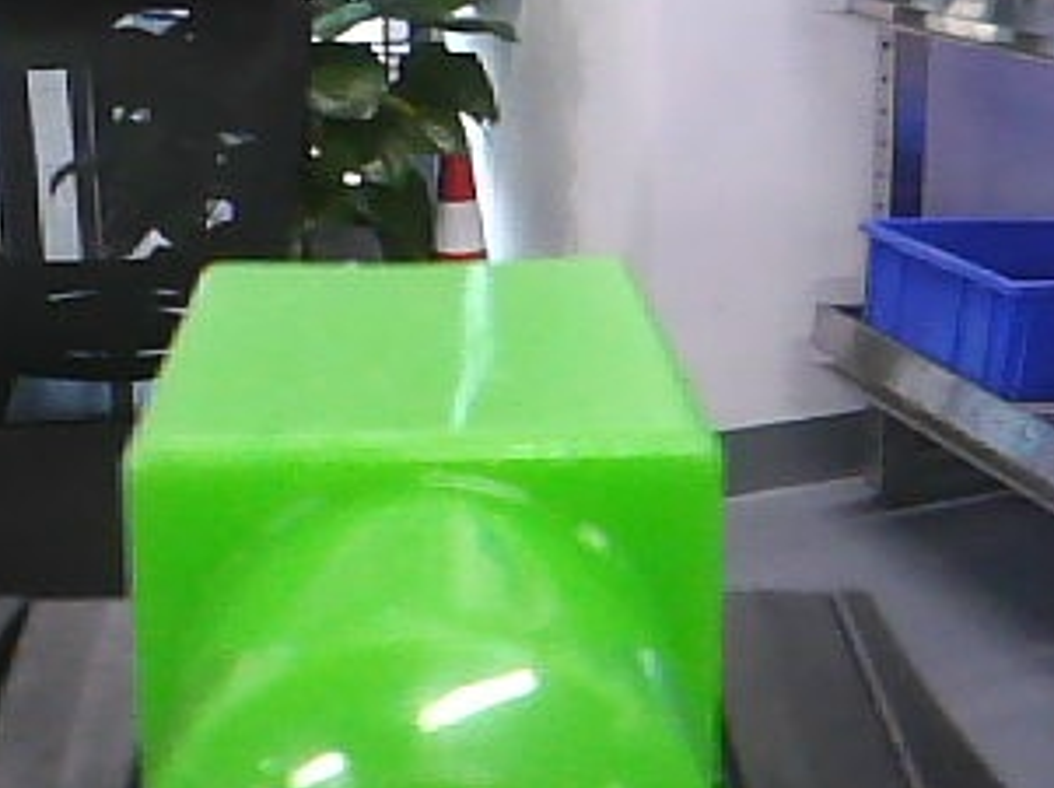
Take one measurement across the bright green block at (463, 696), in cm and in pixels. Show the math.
Physical size ≈ 2.9 cm
Opposite edges: (138, 696), (723, 696)
Size in the image = 723 − 138 = 585 px
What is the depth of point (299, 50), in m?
1.96
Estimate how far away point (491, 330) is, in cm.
10.4
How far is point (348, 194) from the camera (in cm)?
258.6
